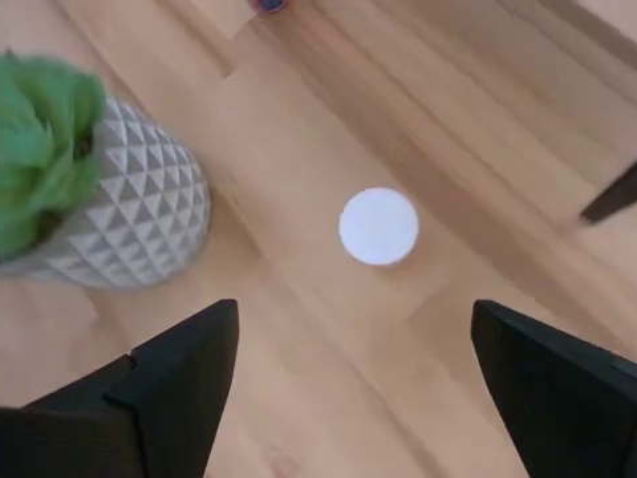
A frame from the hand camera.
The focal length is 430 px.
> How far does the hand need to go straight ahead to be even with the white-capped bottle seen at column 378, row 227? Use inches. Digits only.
5
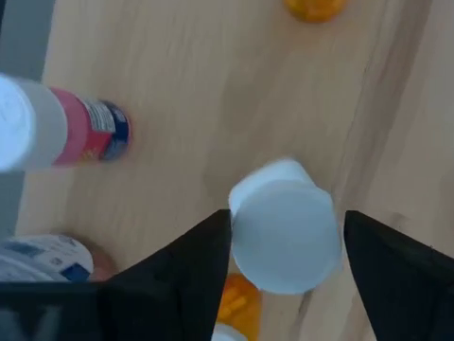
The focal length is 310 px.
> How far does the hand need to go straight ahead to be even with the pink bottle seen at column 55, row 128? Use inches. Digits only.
1
